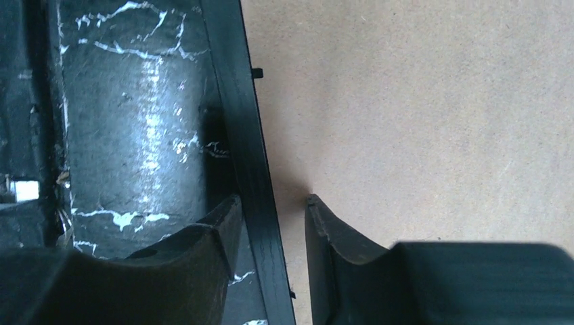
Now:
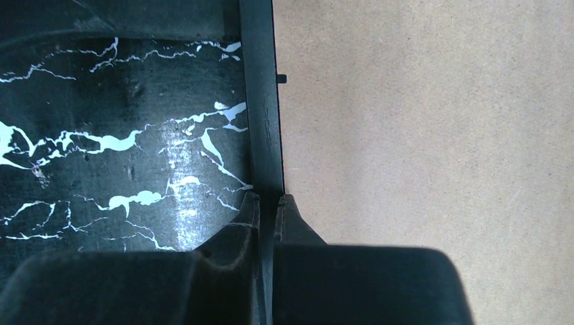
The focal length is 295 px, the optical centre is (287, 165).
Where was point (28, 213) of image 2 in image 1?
[129, 17]
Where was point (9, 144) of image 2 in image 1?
out of view
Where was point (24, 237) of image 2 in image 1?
[118, 49]
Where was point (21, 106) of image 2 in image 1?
out of view
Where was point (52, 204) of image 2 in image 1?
[163, 13]
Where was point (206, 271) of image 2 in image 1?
on the gripper
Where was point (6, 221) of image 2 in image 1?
[99, 21]
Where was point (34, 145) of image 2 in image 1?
out of view
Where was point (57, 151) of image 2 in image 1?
out of view
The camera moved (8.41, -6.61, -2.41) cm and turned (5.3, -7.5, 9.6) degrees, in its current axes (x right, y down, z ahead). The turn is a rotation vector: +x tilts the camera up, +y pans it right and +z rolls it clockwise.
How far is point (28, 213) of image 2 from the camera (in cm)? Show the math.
Same point in image 1: (129, 17)
Lens distortion: small
With the camera's turn undone = (129, 17) rotated by (-5.3, 7.5, -9.6) degrees = (162, 80)
Parallax in x = 162 - 28 = 134 px
Pixels from centre = 162 - 287 = -125 px
Depth = (focal length · move right - pixels from centre · move ahead) / parallax = (295 · 8.41 - (-125) · (-2.41)) / 134 = (2480.95 - 301.25) / 134 = 2179.7 / 134 = 16.3 cm
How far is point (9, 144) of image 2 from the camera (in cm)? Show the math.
Same point in image 1: out of view, so can't triangulate
Estimated depth ≈ 15.2 cm
